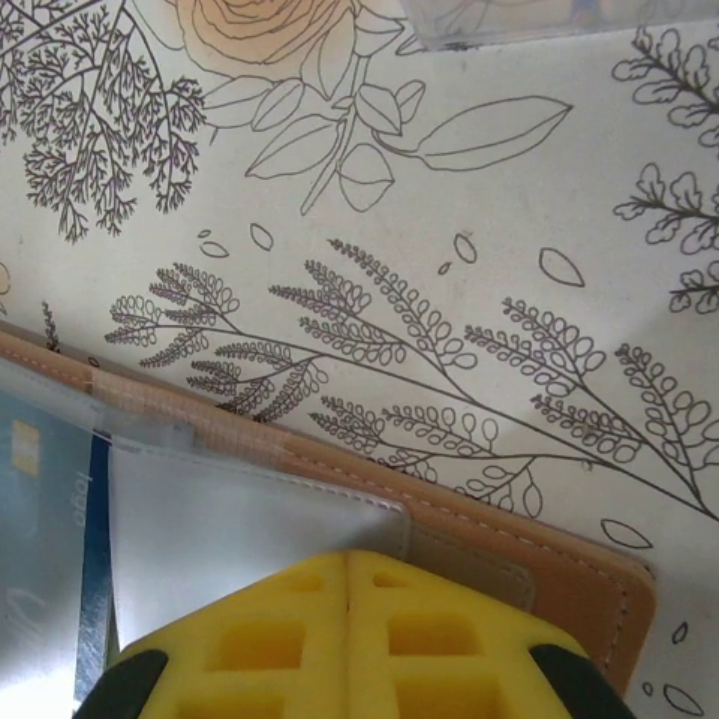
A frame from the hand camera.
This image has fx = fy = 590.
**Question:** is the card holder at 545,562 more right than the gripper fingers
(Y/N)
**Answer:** Y

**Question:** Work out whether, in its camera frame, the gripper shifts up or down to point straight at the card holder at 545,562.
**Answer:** up

